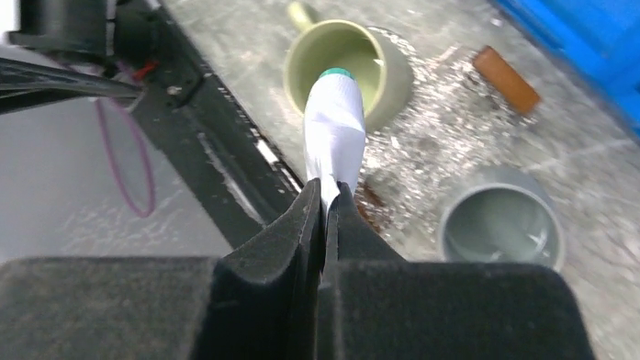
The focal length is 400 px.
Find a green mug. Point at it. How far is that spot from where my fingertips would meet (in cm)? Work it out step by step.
Where the fingertips would meet: pixel (327, 188), depth ≈ 14.9 cm
Green mug: pixel (337, 43), depth ≈ 38.1 cm
Ahead = object depth − fingertip depth = 38.1 − 14.9 = 23.2 cm
Right of the fingertips ≈ 0.0 cm
Down from the fingertips ≈ -10.9 cm
Total distance = √(ahead² + right² + down²) = √(23.2² + 0.0² + (-10.9)²) = 25.6 cm
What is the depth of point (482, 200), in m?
0.38
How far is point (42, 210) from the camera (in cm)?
58.1
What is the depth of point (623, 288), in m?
0.35
